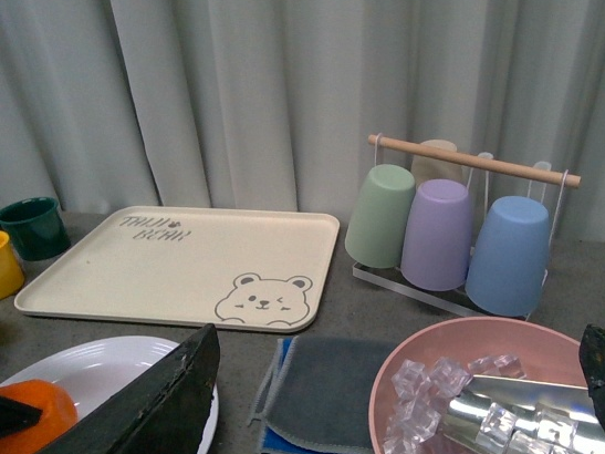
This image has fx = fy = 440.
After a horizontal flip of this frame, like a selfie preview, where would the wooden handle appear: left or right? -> left
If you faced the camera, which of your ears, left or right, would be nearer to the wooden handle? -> left
